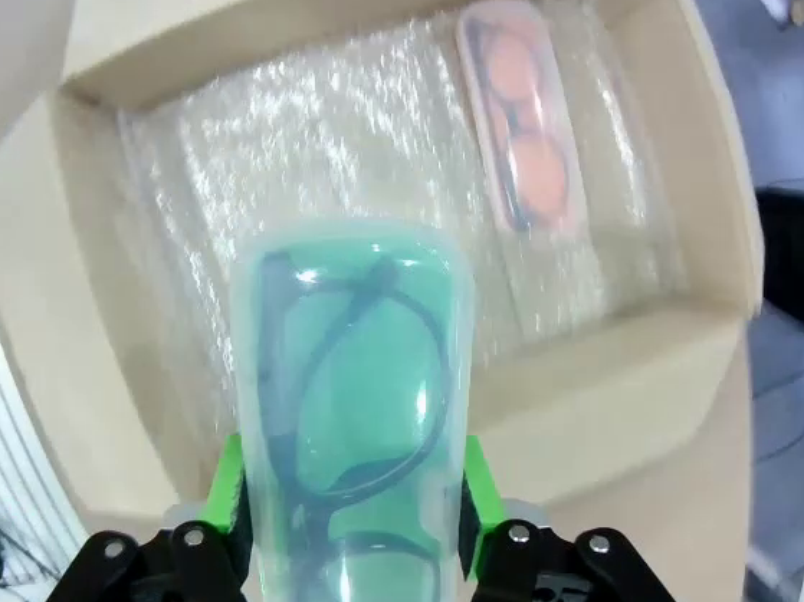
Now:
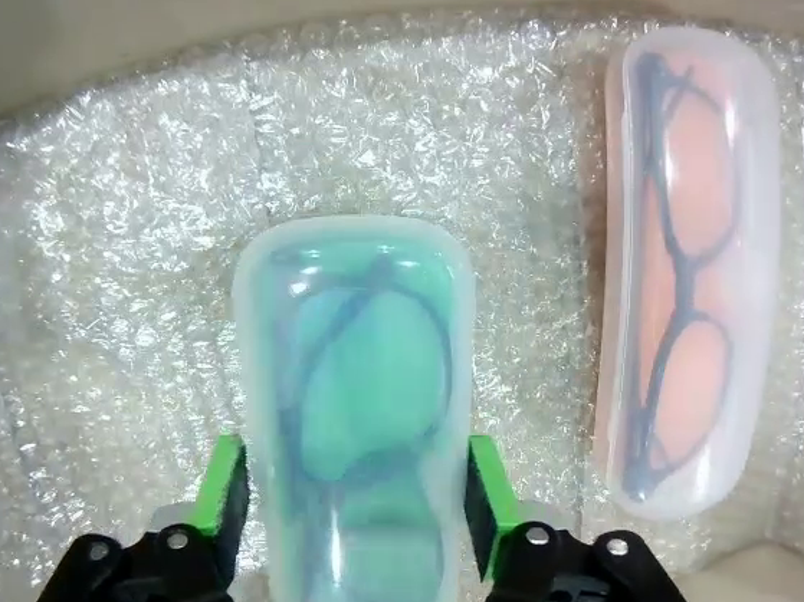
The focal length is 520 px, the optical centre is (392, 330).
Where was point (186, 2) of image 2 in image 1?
[270, 30]
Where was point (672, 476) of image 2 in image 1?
[544, 224]
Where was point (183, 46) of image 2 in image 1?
[264, 51]
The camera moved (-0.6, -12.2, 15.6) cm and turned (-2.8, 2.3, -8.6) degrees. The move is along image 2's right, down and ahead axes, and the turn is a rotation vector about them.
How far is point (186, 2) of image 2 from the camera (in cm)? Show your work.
Match in image 1: (270, 30)
Lens distortion: too large to triangulate
Estimated depth ≈ 9.5 cm
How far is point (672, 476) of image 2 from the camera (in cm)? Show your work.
Match in image 1: (544, 224)
Lens distortion: too large to triangulate
Estimated depth ≈ 16.5 cm
